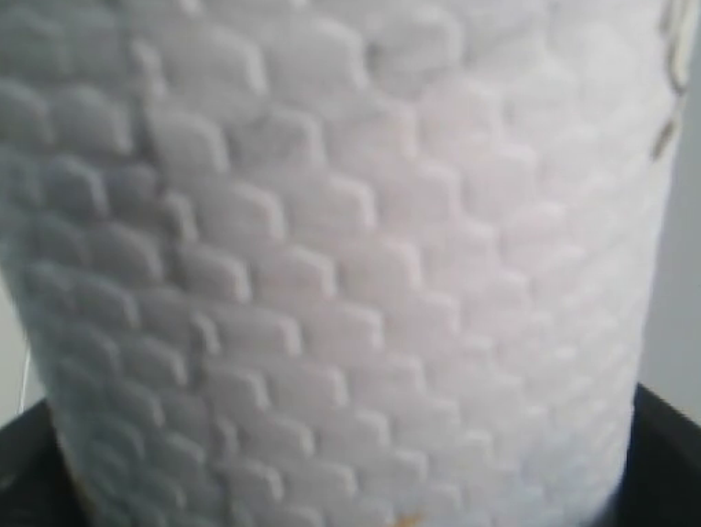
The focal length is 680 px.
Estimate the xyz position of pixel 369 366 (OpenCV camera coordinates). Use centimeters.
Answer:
(0.2, 0.9, 6.1)

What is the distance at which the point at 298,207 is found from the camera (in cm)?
5.4

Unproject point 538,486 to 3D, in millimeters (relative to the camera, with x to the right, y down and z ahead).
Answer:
(20, 23, 73)

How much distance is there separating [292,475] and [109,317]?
0.02 meters

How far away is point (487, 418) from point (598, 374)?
0.01m

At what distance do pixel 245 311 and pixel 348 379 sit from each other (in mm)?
11

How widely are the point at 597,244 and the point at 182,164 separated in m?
0.04

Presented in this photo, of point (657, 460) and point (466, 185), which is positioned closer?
point (466, 185)

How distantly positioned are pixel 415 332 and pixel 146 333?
2.4 centimetres

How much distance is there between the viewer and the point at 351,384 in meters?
0.06

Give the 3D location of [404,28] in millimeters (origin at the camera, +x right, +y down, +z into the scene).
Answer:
(4, -17, 49)

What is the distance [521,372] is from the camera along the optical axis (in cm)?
6.5

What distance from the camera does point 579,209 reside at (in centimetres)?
6.0

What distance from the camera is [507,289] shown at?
0.199 ft

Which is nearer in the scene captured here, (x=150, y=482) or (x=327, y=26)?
(x=327, y=26)

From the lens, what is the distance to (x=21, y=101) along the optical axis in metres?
0.05

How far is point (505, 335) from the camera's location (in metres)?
0.06

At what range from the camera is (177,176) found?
5.3 cm

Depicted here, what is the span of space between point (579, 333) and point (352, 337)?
23mm

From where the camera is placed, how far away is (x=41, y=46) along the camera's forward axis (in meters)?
0.05
